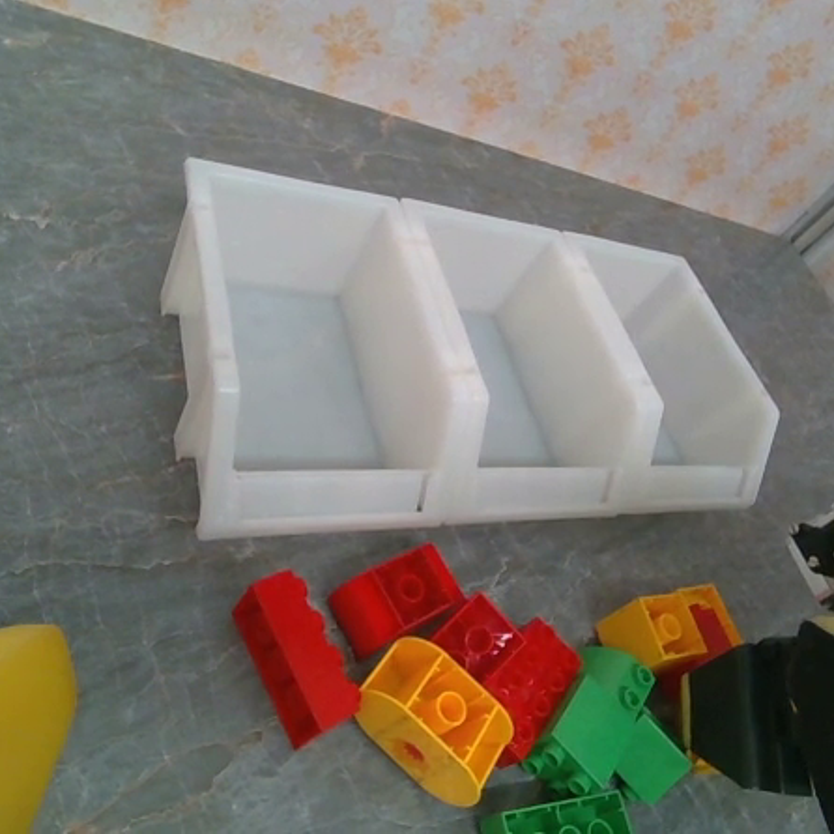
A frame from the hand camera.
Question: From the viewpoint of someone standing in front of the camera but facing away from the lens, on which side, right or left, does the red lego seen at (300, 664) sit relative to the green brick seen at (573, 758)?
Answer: left

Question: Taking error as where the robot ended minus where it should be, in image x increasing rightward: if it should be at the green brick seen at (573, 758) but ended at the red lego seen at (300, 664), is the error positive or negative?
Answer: negative

